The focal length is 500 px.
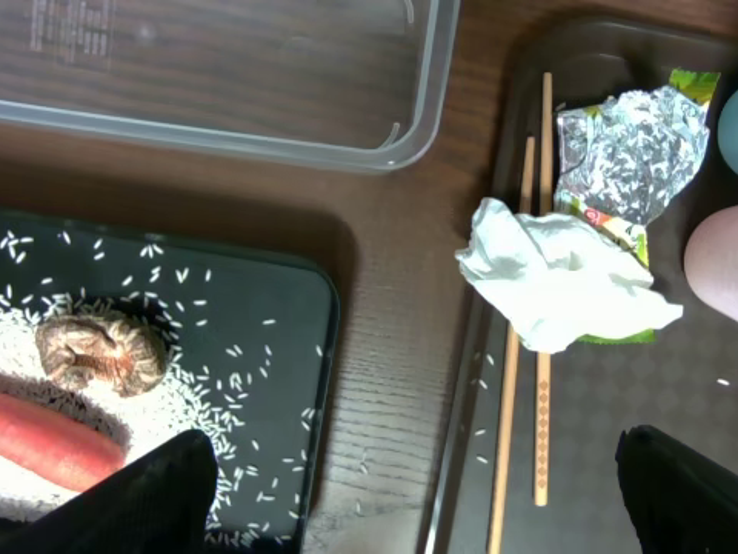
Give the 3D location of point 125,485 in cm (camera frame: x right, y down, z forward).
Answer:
(-3.4, 2.9, 7.4)

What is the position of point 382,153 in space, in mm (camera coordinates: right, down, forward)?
(8, -68, 274)

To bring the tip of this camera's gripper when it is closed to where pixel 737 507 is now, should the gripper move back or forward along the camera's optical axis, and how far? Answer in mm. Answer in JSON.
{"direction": "back", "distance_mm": 36}

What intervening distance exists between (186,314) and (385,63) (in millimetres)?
175

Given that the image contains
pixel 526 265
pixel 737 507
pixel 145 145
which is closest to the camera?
pixel 737 507

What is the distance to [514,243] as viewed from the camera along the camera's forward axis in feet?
0.789

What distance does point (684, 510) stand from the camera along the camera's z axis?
0.070 metres

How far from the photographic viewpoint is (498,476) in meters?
0.276

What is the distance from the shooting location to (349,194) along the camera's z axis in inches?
10.94

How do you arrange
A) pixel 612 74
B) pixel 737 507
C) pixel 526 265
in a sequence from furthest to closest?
1. pixel 612 74
2. pixel 526 265
3. pixel 737 507

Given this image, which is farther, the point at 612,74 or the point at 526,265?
the point at 612,74

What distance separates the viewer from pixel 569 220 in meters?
0.240

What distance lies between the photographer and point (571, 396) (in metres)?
0.272

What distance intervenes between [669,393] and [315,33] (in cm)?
28.1

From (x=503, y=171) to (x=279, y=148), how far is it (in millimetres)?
123

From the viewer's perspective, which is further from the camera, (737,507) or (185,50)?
(185,50)

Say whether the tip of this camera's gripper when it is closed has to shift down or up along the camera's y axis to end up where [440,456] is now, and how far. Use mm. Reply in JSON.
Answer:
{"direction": "down", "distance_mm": 69}

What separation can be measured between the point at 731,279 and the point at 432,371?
155 mm

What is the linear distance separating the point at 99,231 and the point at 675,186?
0.989 feet

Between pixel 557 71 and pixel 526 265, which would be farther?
pixel 557 71

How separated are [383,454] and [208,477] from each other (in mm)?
203

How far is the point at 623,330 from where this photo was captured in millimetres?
242

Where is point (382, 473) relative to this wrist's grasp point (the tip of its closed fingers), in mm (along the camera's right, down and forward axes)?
(-1, 79, 193)

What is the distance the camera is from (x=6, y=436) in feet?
0.884

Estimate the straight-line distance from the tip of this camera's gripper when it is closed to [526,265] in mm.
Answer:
164

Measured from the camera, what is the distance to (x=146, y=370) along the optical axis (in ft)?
0.880

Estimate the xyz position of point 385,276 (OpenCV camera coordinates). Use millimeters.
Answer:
(10, 0, 280)
